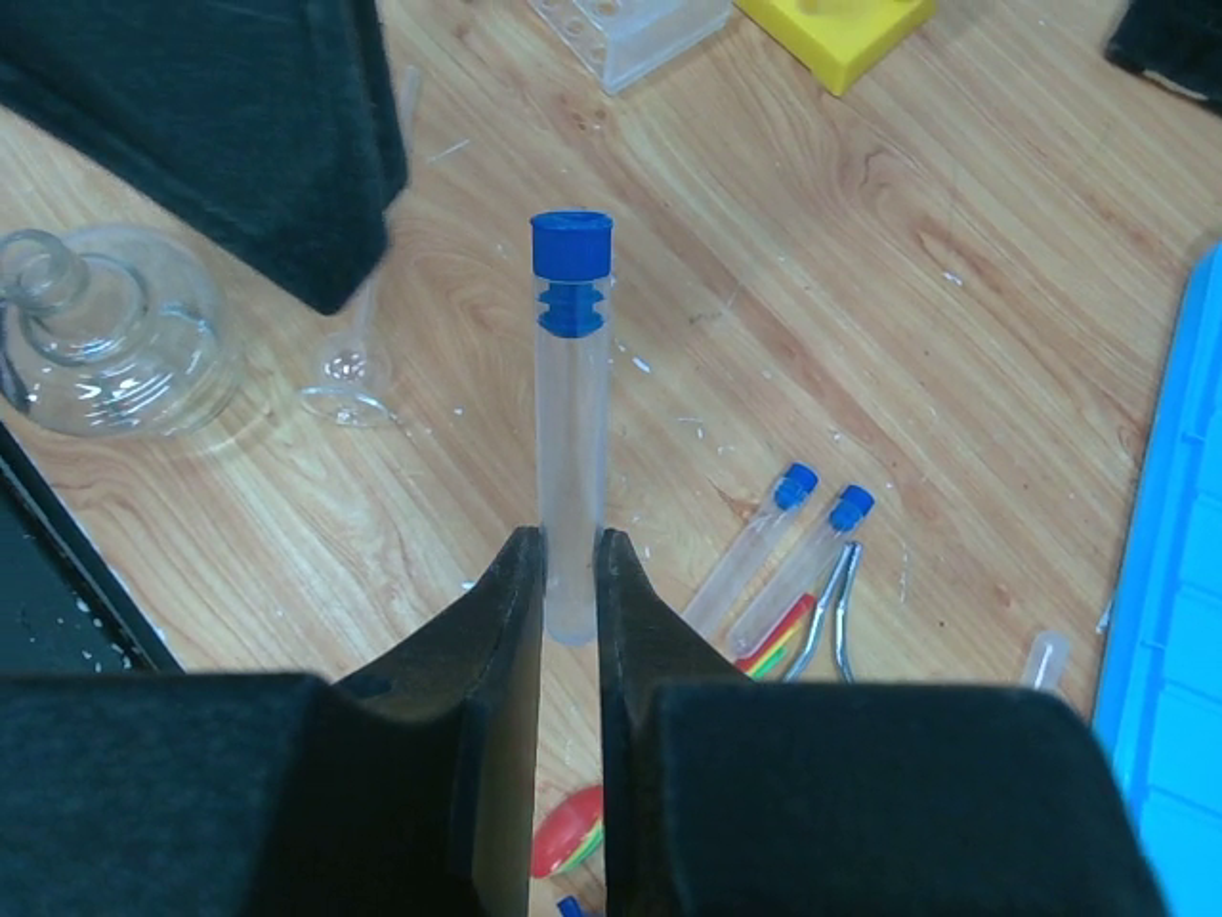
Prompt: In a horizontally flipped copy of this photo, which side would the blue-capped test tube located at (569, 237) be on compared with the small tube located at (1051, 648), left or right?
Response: Right

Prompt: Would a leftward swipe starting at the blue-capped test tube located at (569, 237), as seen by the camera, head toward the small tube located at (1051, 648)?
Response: No

